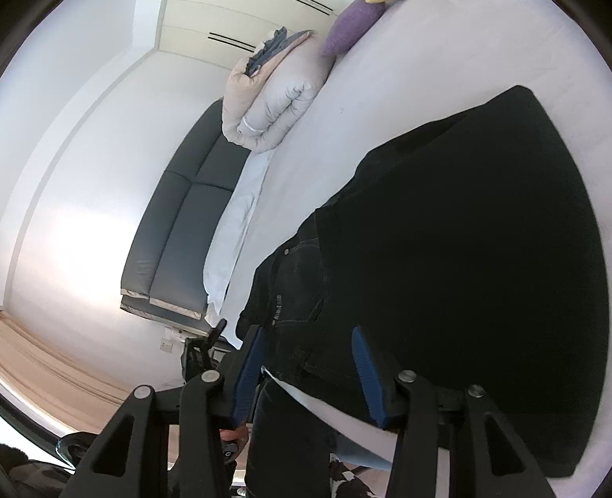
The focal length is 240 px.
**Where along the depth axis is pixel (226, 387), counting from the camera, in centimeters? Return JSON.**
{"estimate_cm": 6.8}

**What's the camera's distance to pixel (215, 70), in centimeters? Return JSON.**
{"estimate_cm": 258.7}

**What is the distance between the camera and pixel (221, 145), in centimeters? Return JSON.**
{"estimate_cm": 191.6}

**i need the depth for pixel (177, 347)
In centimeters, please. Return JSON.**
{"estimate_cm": 151.9}

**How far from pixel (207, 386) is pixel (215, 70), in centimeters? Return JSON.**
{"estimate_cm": 383.1}

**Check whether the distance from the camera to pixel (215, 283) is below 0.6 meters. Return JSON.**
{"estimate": false}

